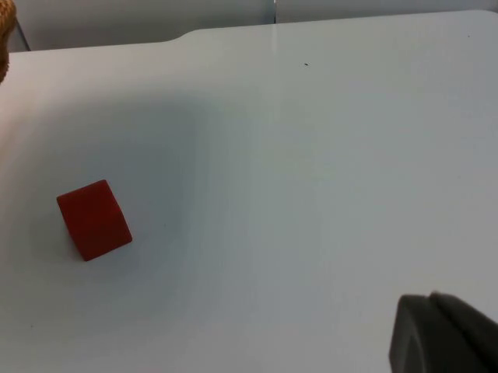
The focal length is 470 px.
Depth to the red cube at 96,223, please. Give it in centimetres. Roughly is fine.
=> 44 cm.
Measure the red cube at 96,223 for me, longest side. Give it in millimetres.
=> 68 mm.
